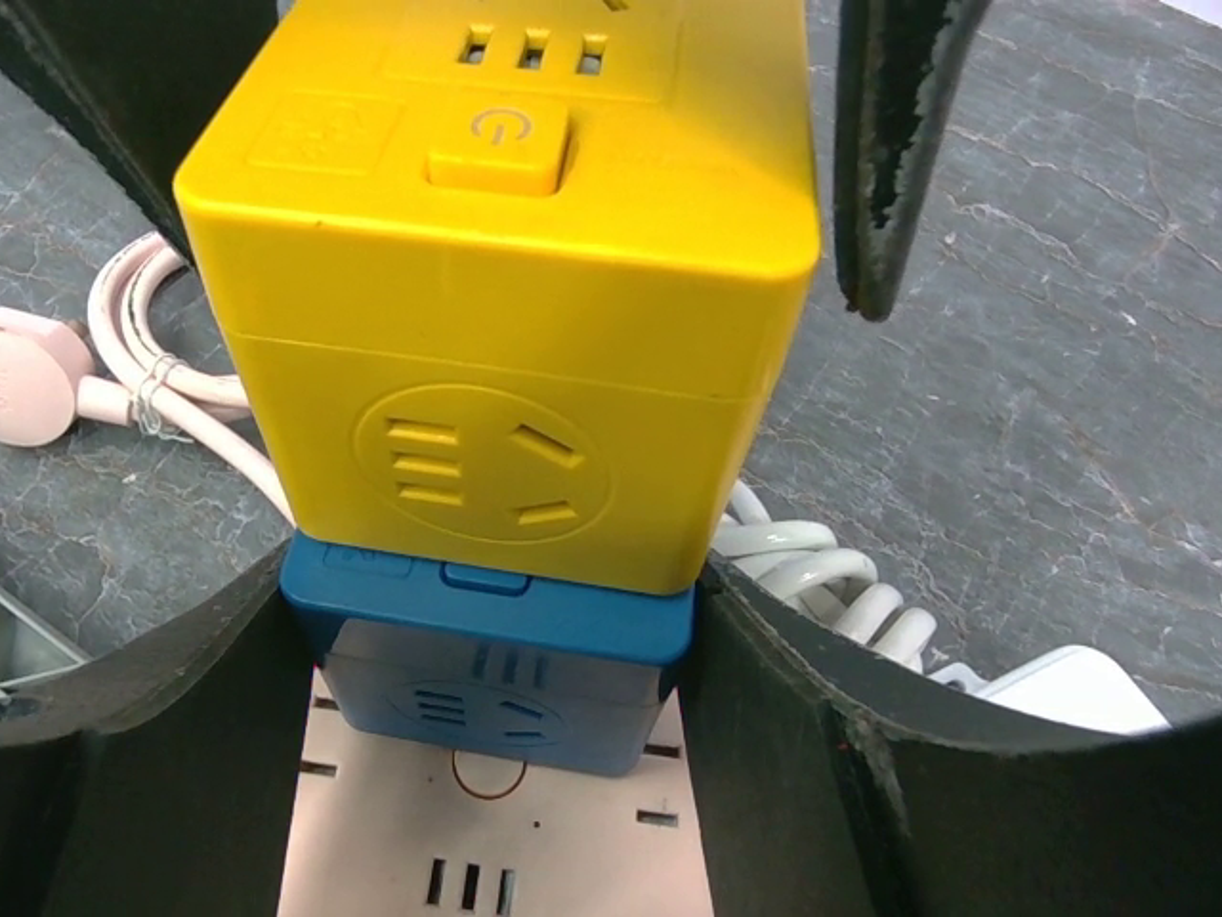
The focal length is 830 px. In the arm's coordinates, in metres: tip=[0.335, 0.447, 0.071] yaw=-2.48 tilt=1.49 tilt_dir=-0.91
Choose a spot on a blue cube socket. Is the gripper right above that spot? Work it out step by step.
Blue cube socket: at (499, 663)
Where the gripper would land: (495, 554)
Offset right in the picture ≈ 0.001 m
Offset up in the picture ≈ -0.027 m
Picture right, in the arm's axes = (cos(yaw), sin(yaw)) = (cos(-2.48), sin(-2.48)) = (-0.789, -0.614)
Picture up, in the arm's axes = (-sin(yaw), cos(yaw)) = (0.614, -0.789)
Move = offset right * picture right + offset up * picture up = 0.001 * (-0.789, -0.614) + (-0.027) * (0.614, -0.789) = (-0.017, 0.021) m
New position = tip + move = (0.335, 0.447) + (-0.017, 0.021) = (0.318, 0.468) m
Distance to move = sqrt((-0.017)^2 + 0.021^2) = 0.027 m
Lined up (within 0.02 m)? 0.027 >= 0.02, so no
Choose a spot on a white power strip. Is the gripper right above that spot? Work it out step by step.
White power strip: at (409, 849)
Where the gripper would land: (495, 554)
Offset right in the picture ≈ -0.015 m
Offset up in the picture ≈ -0.043 m
Picture right, in the arm's axes = (cos(yaw), sin(yaw)) = (cos(-2.48), sin(-2.48)) = (-0.789, -0.614)
Picture up, in the arm's axes = (-sin(yaw), cos(yaw)) = (0.614, -0.789)
Move = offset right * picture right + offset up * picture up = -0.015 * (-0.789, -0.614) + (-0.043) * (0.614, -0.789) = (-0.015, 0.043) m
New position = tip + move = (0.335, 0.447) + (-0.015, 0.043) = (0.320, 0.490) m
Distance to move = sqrt((-0.015)^2 + 0.043^2) = 0.046 m
Lined up (within 0.02 m)? 0.046 >= 0.02, so no
